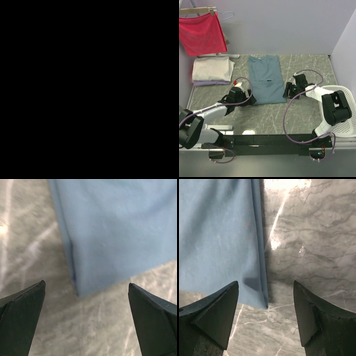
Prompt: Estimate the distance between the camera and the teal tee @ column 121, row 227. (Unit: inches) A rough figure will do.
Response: 8 inches

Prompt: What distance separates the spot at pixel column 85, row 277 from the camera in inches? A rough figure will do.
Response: 7 inches

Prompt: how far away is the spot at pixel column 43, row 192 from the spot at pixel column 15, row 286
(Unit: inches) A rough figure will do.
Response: 4 inches

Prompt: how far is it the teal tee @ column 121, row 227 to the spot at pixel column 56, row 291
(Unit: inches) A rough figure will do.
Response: 5 inches

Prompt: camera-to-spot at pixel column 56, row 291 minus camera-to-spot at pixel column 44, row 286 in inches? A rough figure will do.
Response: 1 inch

